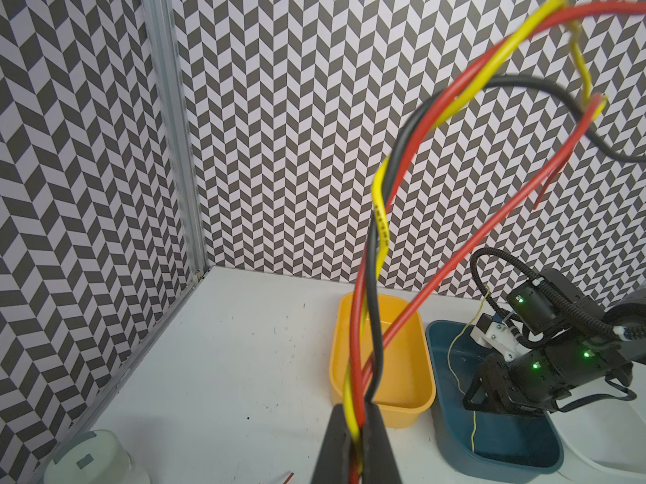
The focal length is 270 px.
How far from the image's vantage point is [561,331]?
0.301 meters

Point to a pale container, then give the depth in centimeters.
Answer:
(91, 457), 26.9 centimeters

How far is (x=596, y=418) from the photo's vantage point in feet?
1.394

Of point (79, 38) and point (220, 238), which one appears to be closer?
point (79, 38)

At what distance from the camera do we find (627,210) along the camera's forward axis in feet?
1.936

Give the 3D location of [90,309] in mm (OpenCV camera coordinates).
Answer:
(-354, 99, 441)

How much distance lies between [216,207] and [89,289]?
30.9cm

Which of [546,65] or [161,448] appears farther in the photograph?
[546,65]

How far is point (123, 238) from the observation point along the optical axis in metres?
0.498

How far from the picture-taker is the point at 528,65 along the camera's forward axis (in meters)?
0.494

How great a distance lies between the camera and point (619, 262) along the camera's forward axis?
0.645 m

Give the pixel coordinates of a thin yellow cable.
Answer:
(451,368)

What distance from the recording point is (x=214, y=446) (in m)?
0.360

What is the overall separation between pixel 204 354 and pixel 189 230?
0.988 ft

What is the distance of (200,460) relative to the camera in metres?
0.345

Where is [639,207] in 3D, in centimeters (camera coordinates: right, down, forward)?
(74.8, -8.1, 58.3)

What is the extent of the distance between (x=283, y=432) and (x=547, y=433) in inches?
15.38

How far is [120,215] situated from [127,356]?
24.9 centimetres

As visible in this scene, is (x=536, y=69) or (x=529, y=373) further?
(x=536, y=69)
